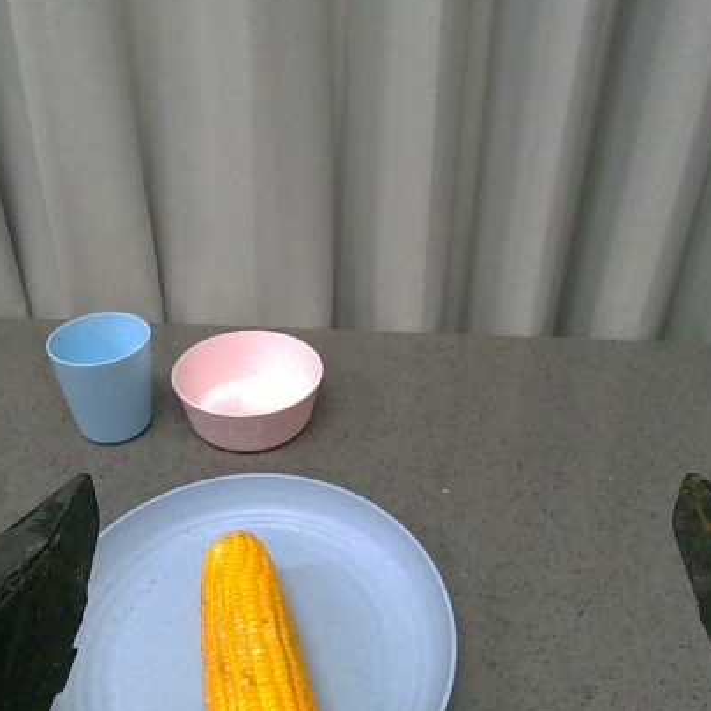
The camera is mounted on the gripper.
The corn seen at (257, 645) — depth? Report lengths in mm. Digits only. 341
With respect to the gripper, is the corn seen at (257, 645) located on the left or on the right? left
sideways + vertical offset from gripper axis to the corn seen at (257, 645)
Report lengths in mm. left 36, down 233
